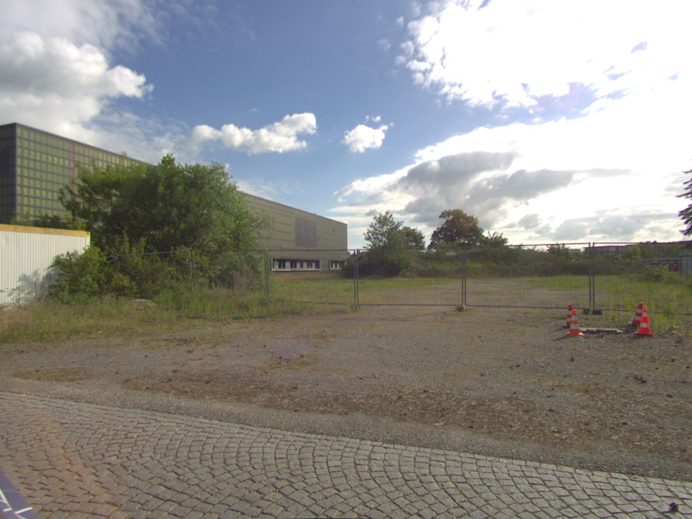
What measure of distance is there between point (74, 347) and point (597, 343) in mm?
9684

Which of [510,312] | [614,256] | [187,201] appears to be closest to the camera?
[510,312]

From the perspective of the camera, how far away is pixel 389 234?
51.8m

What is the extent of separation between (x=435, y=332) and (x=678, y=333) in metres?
4.54

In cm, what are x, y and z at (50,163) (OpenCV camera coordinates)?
(-1990, -628, 2839)

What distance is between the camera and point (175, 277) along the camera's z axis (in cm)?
1839

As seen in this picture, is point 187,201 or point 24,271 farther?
point 187,201

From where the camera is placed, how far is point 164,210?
20032 mm

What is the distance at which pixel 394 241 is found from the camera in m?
52.2

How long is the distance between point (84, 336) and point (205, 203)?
38.9ft

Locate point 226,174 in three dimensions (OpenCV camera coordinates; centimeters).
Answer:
(-569, -396, 2037)

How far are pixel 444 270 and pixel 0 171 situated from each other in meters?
45.0

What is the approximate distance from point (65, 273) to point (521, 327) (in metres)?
13.9

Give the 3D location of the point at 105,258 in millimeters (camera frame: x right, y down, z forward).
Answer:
(-8434, -40, 14835)

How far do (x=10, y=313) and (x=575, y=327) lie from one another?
12998mm

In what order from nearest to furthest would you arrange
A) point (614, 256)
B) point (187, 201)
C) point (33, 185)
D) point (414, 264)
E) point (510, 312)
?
1. point (510, 312)
2. point (187, 201)
3. point (33, 185)
4. point (414, 264)
5. point (614, 256)

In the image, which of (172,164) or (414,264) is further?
(414,264)

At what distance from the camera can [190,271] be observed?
19157 mm

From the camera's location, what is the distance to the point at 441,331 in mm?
9488

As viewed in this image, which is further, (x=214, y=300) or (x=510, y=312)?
(x=214, y=300)

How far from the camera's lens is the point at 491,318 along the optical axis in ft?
37.6

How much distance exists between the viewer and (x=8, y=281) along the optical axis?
495 inches

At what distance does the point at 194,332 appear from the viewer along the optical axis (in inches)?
386
